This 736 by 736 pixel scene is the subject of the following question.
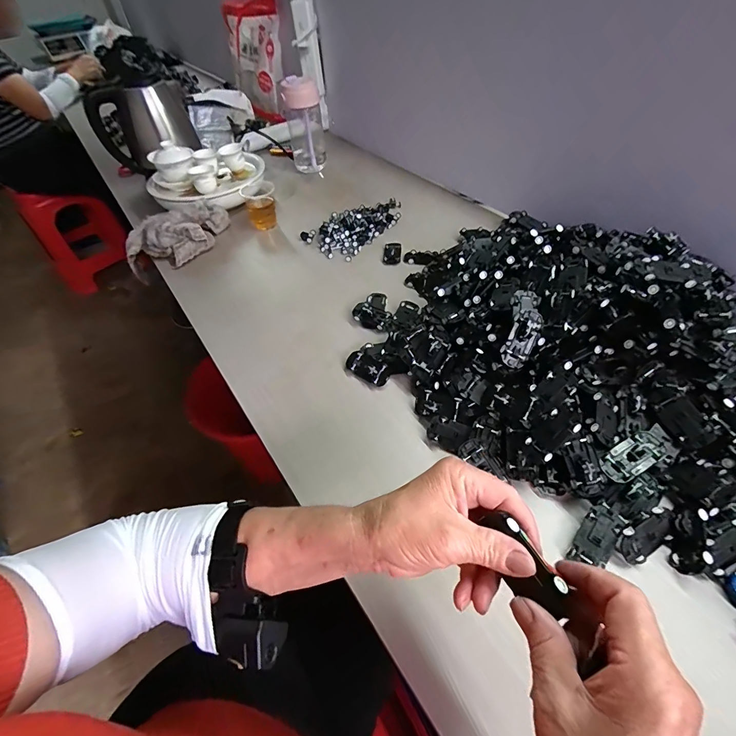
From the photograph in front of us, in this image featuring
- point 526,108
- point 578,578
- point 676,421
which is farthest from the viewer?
point 526,108

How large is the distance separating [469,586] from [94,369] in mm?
1613

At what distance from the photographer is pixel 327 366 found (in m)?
0.522

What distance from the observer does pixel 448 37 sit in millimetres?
1063

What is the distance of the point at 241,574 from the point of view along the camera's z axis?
276mm

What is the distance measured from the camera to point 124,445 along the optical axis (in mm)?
1201

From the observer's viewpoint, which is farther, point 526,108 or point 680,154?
point 526,108

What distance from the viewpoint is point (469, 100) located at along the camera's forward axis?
3.900ft

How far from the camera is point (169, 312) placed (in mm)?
1553

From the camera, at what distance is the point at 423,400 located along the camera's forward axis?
0.456 meters

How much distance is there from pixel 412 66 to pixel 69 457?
1.559 metres

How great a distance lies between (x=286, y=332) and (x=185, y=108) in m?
0.885

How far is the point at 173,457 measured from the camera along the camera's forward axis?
1.207 meters

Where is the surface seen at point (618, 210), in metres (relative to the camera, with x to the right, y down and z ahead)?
(0.766, -0.482, 1.176)

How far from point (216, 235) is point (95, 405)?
3.398 ft

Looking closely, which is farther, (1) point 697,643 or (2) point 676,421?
(2) point 676,421

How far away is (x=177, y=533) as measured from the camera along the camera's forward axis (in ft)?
0.982

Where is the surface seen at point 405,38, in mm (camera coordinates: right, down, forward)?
(103, -901, 1052)

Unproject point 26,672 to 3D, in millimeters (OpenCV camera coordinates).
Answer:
(-183, 163, 206)

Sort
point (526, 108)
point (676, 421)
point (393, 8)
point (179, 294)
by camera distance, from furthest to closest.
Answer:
point (526, 108)
point (393, 8)
point (179, 294)
point (676, 421)

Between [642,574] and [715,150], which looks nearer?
[642,574]

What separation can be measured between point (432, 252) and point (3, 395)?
1.686m

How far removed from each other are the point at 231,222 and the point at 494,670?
0.795m
